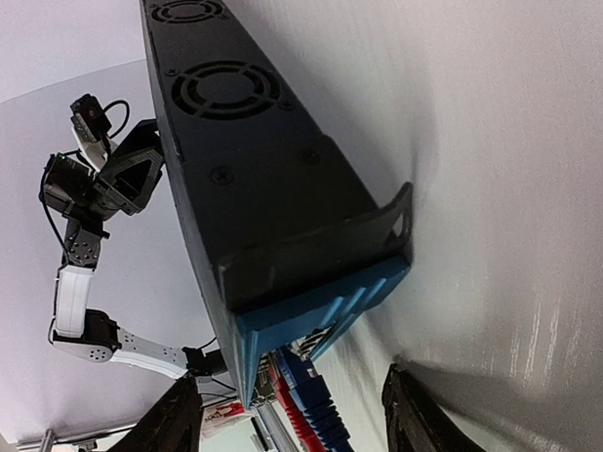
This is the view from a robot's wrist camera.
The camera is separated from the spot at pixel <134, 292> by 33.2 in.
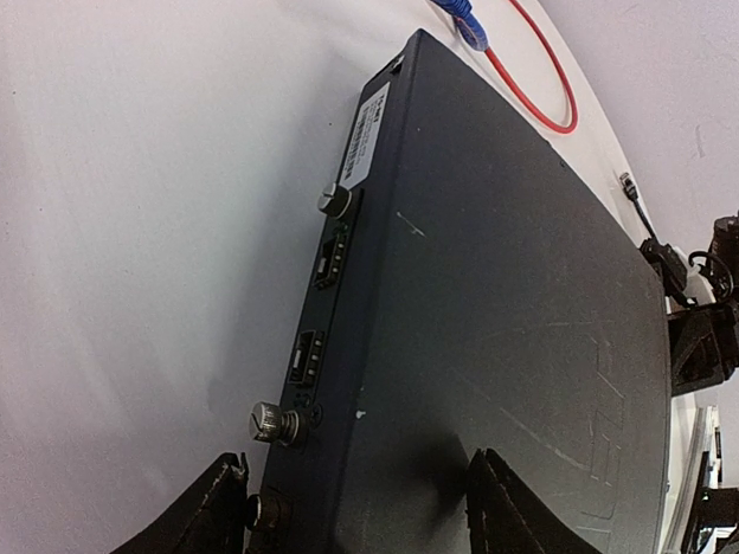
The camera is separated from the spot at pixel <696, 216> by 17.3 in.
